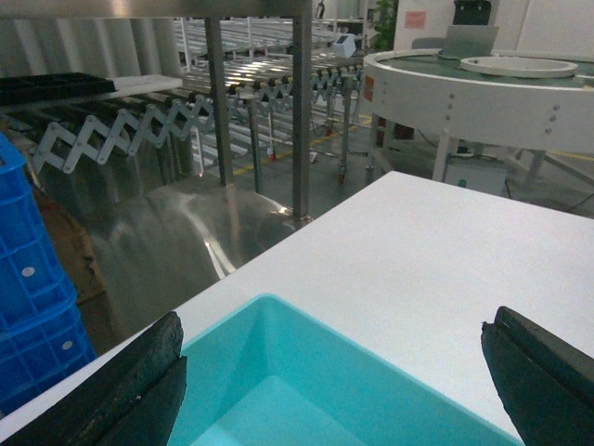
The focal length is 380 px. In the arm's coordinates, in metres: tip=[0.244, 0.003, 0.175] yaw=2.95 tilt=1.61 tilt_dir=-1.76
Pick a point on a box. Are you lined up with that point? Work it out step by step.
Box: at (305, 380)
Where the gripper would land if lowered vertically: below the picture
Error right in the picture ≈ -0.010 m
Error up in the picture ≈ 0.161 m
Picture right, in the arm's axes = (cos(yaw), sin(yaw)) = (cos(2.95), sin(2.95)) = (-0.982, 0.190)
Picture up, in the arm's axes = (-sin(yaw), cos(yaw)) = (-0.190, -0.982)
Move = error right · picture right + error up · picture up = -0.010 · (-0.982, 0.190) + 0.161 · (-0.190, -0.982) = (-0.021, -0.160) m
Target = tip + move = (0.244, 0.003) + (-0.021, -0.160) = (0.223, -0.157) m
Distance to move = √((-0.021)² + (-0.160)²) = 0.161 m
Lined up (within 0.02 m)? 0.161 ≥ 0.02, so no
